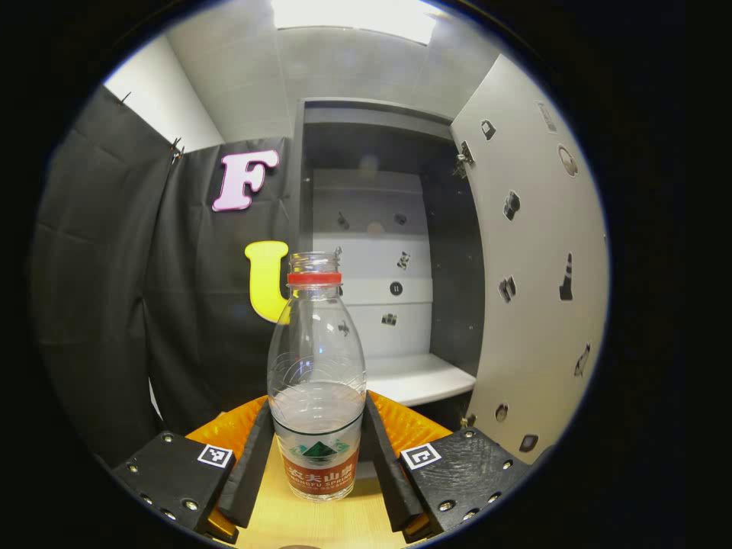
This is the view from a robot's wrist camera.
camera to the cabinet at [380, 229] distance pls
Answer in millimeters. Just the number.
688
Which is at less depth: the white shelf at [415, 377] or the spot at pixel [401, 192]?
white shelf at [415, 377]
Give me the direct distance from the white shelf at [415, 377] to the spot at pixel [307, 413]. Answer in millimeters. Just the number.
433
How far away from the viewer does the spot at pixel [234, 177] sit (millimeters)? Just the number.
917
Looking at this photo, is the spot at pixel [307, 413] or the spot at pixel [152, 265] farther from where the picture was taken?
spot at pixel [152, 265]
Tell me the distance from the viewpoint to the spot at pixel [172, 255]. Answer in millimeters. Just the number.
812
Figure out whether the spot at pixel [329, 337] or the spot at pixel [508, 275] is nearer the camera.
spot at pixel [329, 337]
